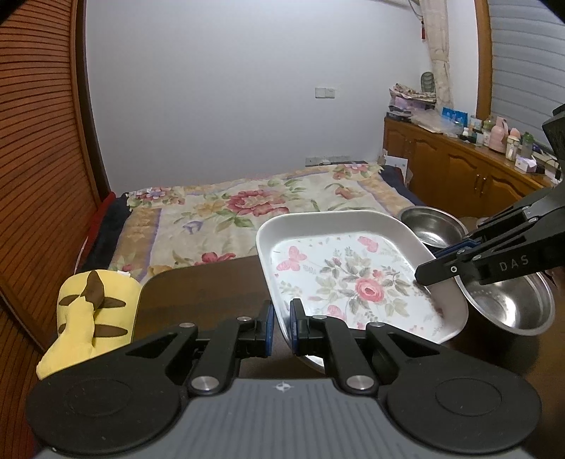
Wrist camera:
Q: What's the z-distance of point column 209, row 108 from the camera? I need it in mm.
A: 1755 mm
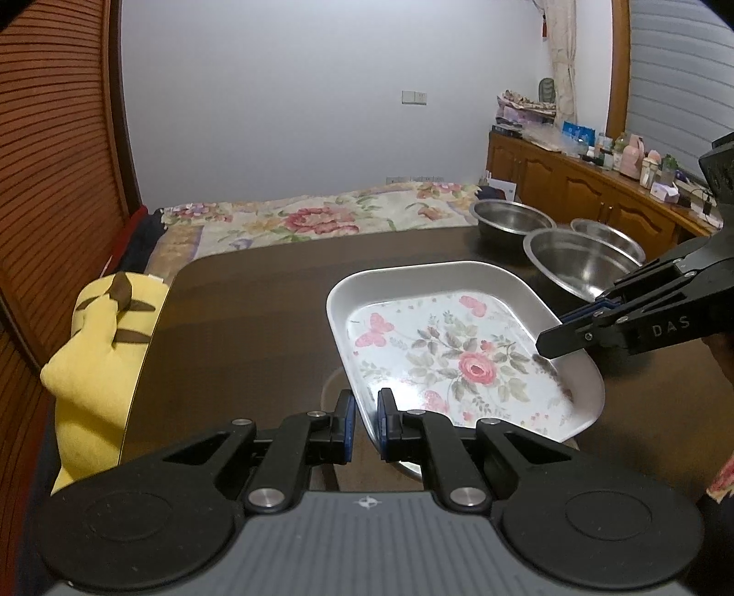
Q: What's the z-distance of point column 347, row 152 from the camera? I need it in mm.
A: 2025 mm
